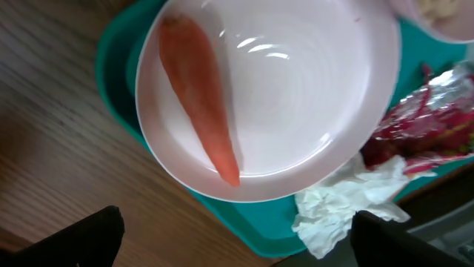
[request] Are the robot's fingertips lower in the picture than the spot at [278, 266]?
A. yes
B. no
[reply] B.
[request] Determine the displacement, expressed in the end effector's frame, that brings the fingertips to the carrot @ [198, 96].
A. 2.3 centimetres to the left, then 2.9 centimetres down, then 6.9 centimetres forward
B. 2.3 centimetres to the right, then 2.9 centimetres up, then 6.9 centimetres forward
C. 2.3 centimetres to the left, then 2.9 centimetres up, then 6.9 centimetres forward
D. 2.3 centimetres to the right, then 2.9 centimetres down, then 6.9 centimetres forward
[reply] C.
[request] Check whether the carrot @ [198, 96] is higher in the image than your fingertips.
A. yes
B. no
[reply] A.
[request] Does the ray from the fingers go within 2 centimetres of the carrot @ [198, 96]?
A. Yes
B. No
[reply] B.
